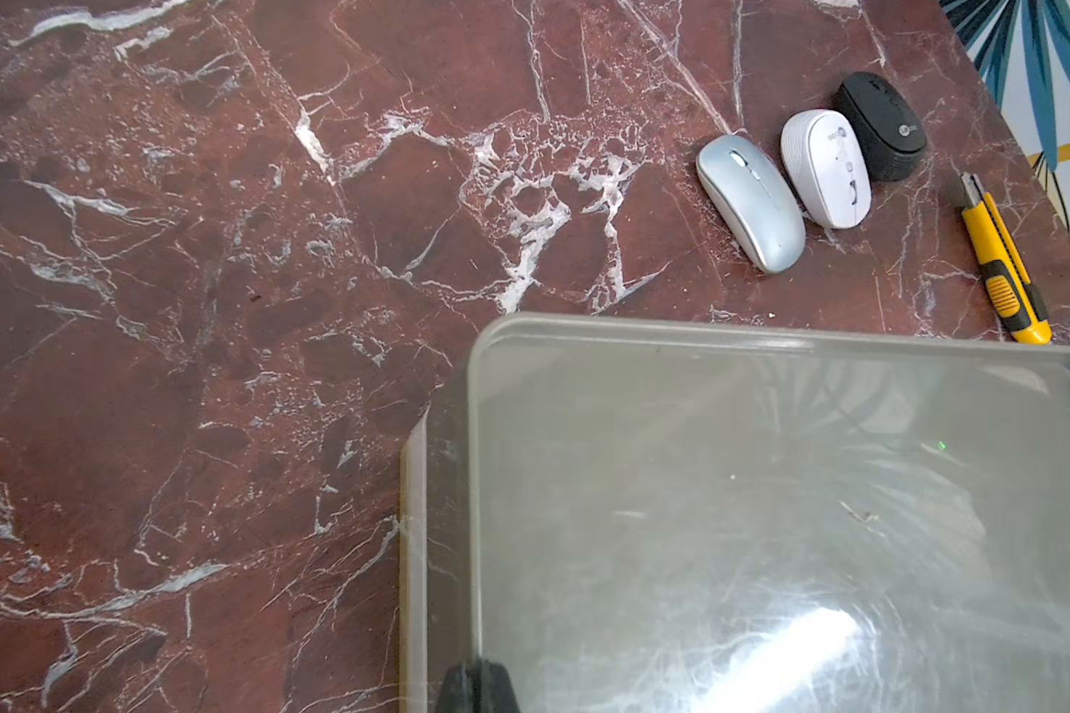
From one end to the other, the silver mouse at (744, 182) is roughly 110 millimeters.
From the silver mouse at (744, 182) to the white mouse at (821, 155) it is 78 millimeters.
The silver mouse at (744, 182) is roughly 56 millimeters across.
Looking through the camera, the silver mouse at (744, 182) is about 377 millimeters away.
